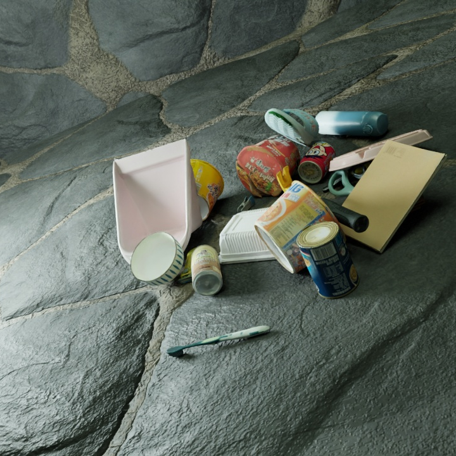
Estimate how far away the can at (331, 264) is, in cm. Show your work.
Opposite edges: (315, 223), (343, 296)
Actual size parallel to the image plane ≈ 13.1 cm
Apparent size = sqrt((343 - 315)^2 + (296 - 223)^2) = 78 px
Focal length ≈ 580 px
Distance from the camera = focal length * actual size / apparent size = 580 * 13.1 / 78 = 97.4 cm
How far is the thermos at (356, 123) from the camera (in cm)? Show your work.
Opposite edges: (317, 122), (388, 123)
Actual size parallel to the image plane ≈ 18.4 cm
Apparent size = sqrt((388 - 317)^2 + (123 - 122)^2) = 71 px
Distance from the camera = focal length * actual size / apparent size = 580 * 18.4 / 71 = 150.3 cm
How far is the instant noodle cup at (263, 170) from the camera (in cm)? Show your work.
Opposite edges: (236, 159), (299, 158)
Actual size parallel to the image plane ≈ 15.4 cm
Apparent size = sqrt((299 - 236)^2 + (159 - 158)^2) = 63 px
Distance from the camera = focal length * actual size / apparent size = 580 * 15.4 / 63 = 141.8 cm
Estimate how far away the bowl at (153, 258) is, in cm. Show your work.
Opposite edges: (130, 258), (184, 258)
Actual size parallel to the image plane ≈ 11.4 cm
Apparent size = 184 - 130 = 54 px
Distance from the camera = focal length * actual size / apparent size = 580 * 11.4 / 54 = 122.4 cm
